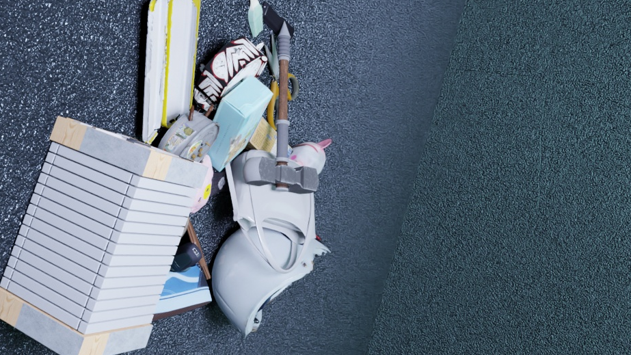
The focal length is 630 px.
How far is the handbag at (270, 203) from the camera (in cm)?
113.3
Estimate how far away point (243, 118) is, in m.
1.004
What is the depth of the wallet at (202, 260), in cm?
108.8
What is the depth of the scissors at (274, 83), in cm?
125.4
